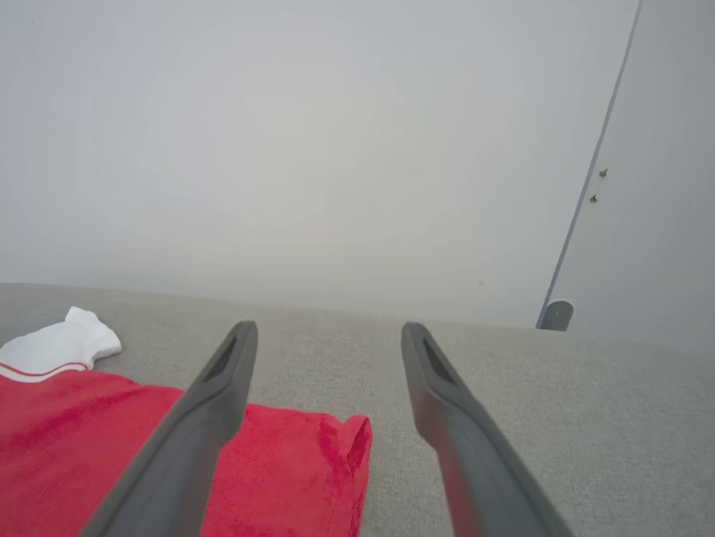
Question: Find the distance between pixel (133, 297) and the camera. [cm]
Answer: 46.6 centimetres

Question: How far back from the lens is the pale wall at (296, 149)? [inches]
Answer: 20.3 inches

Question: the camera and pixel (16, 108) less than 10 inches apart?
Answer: nope

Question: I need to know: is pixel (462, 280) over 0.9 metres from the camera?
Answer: nope

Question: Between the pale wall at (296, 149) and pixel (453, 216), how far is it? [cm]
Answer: 24.8 centimetres

